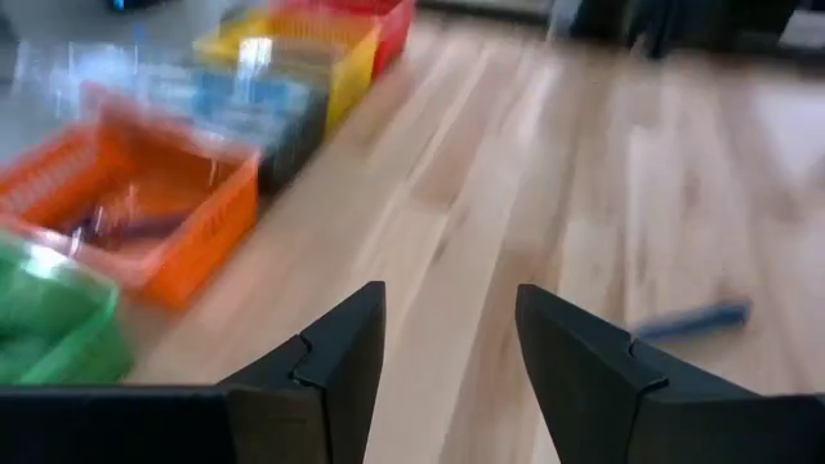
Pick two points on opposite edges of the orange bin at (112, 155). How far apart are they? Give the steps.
True span ≈ 15.1 cm
Opposite edges: (40, 148), (238, 242)
Span in pixels = sqrt((238 - 40)^2 + (242 - 148)^2) = 219 px
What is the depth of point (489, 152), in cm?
38.1
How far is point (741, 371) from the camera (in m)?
0.238
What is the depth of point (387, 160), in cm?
37.4
